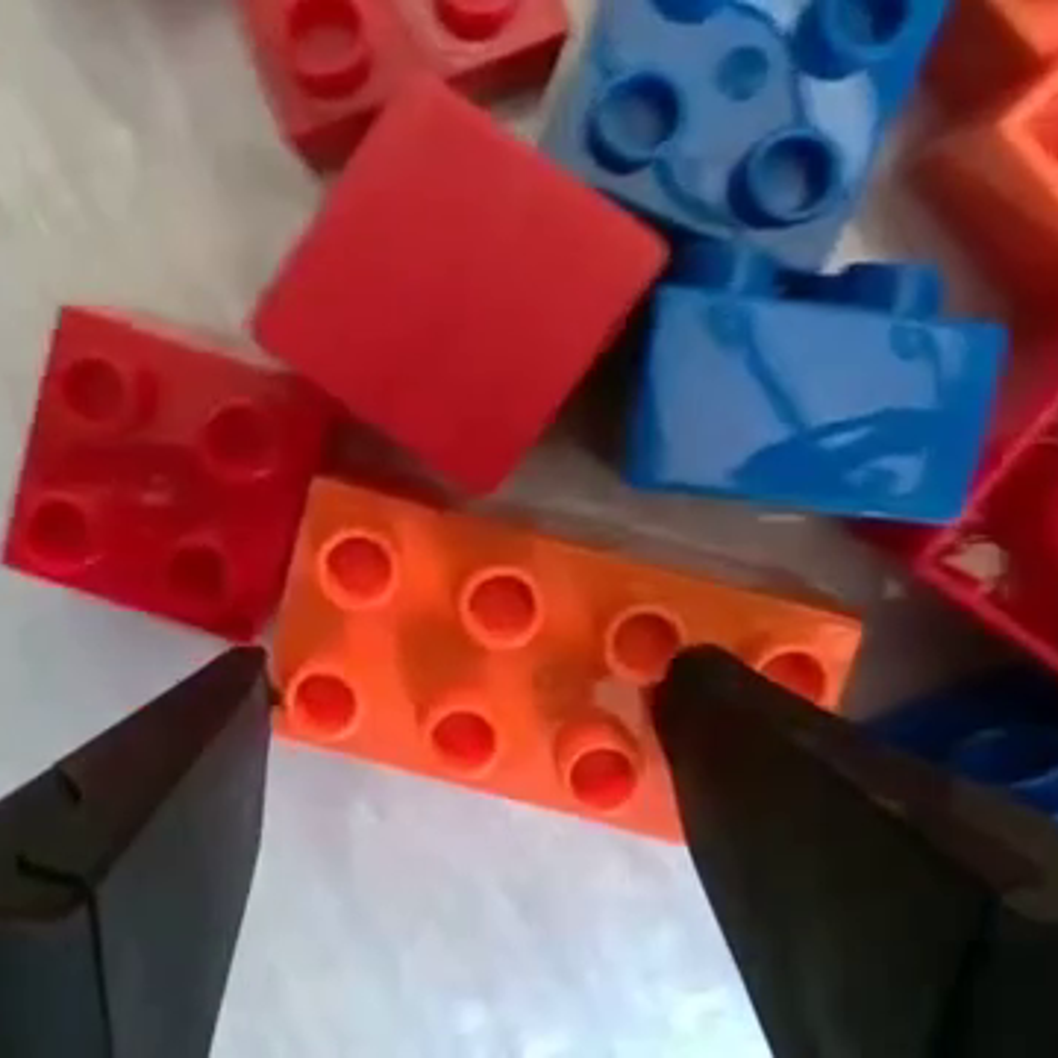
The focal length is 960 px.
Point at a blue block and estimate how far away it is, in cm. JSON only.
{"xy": [818, 392], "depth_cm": 8.5}
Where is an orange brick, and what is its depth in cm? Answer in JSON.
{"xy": [480, 636], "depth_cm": 10.3}
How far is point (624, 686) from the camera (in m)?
0.105
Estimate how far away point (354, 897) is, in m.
0.133
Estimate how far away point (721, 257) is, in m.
0.086
